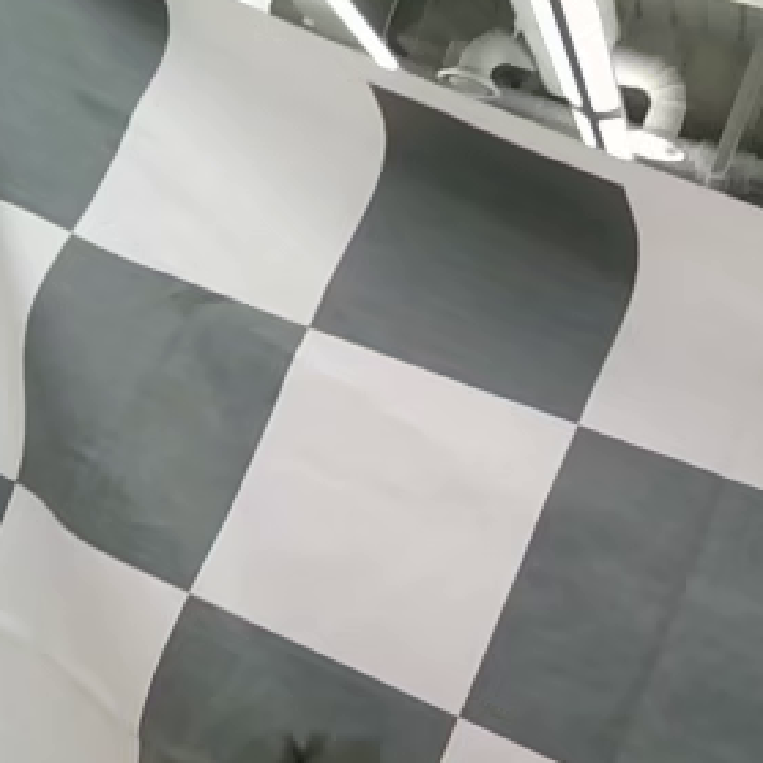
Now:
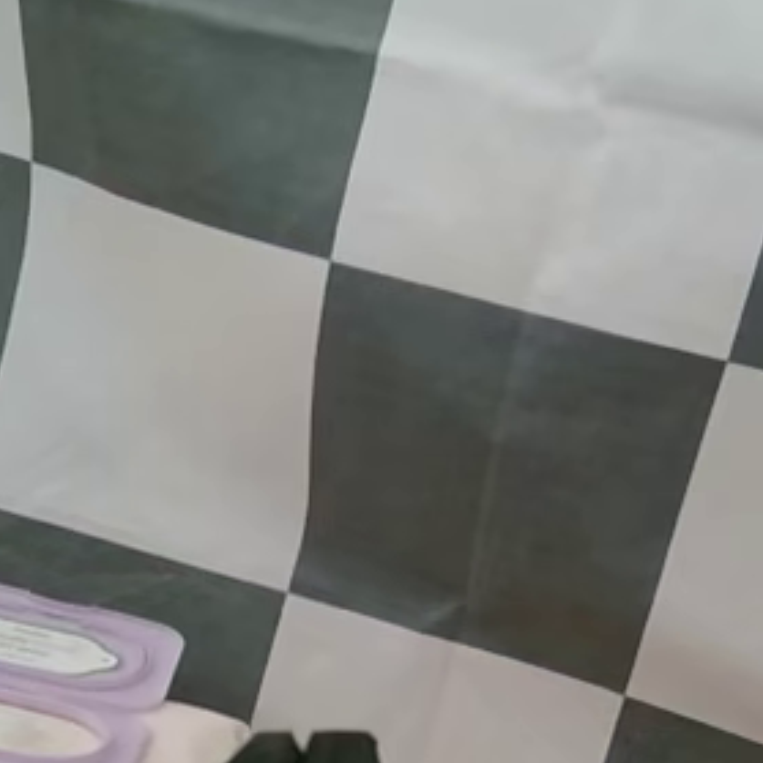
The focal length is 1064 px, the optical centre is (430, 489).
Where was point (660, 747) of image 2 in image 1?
out of view
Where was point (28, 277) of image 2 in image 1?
out of view
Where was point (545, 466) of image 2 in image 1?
out of view
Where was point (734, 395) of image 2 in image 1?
out of view
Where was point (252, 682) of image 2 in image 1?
out of view
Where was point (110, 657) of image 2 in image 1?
out of view
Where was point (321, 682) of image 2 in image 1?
out of view
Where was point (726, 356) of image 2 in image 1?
out of view
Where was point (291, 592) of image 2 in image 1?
out of view
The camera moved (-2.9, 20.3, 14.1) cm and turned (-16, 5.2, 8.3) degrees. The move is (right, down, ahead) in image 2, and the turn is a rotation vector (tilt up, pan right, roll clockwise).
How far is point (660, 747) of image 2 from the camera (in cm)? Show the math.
Match in image 1: out of view, so can't triangulate
Estimated depth: about 45.1 cm
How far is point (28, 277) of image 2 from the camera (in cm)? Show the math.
Match in image 1: out of view, so can't triangulate
Estimated depth: about 46.7 cm
